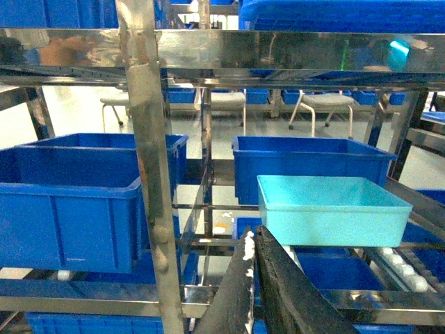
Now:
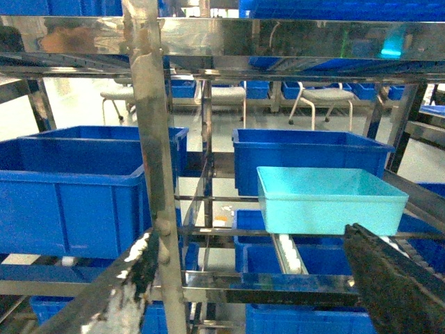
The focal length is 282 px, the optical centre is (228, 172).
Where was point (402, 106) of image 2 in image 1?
[404, 113]
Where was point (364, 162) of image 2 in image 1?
[366, 170]
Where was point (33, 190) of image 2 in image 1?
[28, 203]
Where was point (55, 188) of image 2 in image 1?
[51, 201]
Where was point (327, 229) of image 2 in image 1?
[328, 241]
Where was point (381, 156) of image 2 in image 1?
[383, 164]
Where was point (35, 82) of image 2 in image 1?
[34, 89]
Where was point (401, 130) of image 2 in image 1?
[403, 137]
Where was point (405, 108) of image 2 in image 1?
[406, 115]
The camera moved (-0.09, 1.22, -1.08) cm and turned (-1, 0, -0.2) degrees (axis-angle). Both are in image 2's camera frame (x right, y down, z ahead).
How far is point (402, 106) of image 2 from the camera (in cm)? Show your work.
In image 1: (404, 113)
Lens distortion: small
Without the rotation = (404, 113) rotated by (1, 0, 0.2) degrees = (405, 108)
Disparity in x = 405 - 402 = 3 px, too small to triangulate
Depth ~ 101.8 cm
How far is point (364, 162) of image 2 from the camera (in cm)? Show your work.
In image 1: (366, 170)
Lens distortion: small
Without the rotation = (366, 170) rotated by (1, 0, 0.2) degrees = (366, 166)
Disparity in y = 166 - 162 = 4 px, too small to triangulate
Depth ~ 86.4 cm
